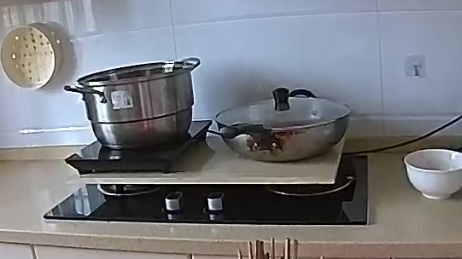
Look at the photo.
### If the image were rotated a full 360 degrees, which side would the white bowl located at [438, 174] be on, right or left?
right

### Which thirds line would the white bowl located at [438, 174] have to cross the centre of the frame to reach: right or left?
left

